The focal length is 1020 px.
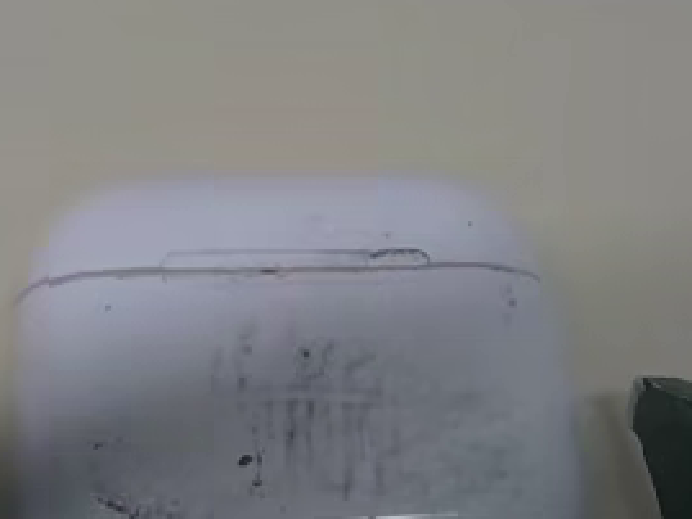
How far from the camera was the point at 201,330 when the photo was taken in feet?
0.286

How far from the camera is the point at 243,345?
87 millimetres

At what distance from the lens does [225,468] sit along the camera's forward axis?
84 mm

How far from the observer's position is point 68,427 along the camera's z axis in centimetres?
8.4

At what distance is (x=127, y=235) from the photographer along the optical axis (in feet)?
0.306

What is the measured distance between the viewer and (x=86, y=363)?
0.085 meters

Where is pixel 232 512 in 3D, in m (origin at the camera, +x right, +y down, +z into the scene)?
(-0.009, 0.021, 0.083)

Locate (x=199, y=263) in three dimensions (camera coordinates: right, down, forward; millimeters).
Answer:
(-13, 0, 91)

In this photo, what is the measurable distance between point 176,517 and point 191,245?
0.98 inches

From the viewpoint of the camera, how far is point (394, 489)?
0.086 metres

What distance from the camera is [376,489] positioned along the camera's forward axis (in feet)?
0.280

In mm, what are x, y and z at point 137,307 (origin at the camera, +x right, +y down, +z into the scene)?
(-18, 4, 87)

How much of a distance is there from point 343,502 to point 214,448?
12 mm

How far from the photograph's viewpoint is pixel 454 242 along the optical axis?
3.85 inches
